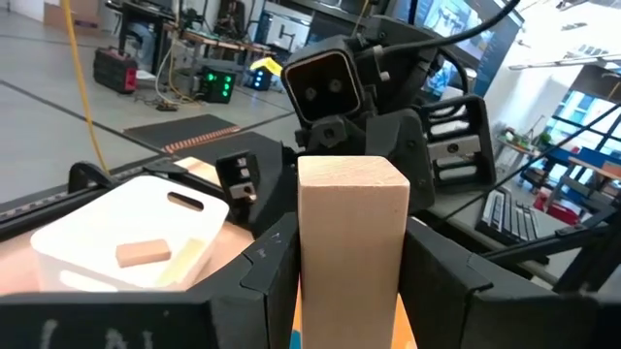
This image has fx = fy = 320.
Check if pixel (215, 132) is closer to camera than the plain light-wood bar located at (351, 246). no
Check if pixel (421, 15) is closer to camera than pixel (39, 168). yes
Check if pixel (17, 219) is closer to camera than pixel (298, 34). yes
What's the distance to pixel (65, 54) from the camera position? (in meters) 4.03 metres
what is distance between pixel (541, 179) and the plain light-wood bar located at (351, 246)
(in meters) 5.65 metres
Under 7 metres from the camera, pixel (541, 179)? yes
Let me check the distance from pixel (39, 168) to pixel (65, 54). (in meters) 3.09 metres
